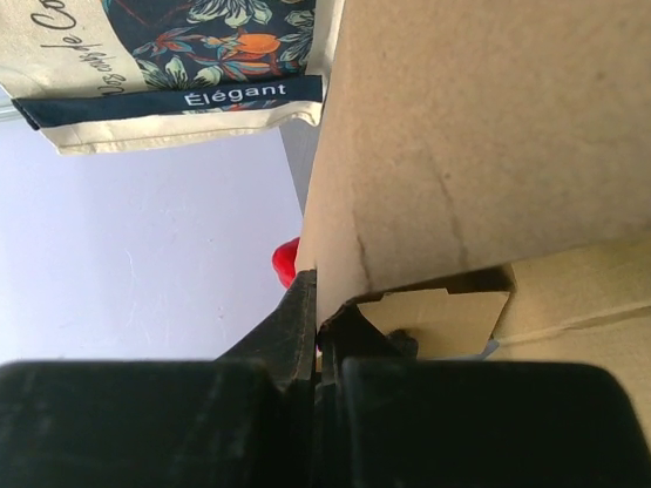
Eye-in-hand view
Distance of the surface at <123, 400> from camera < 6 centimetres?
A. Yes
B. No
A
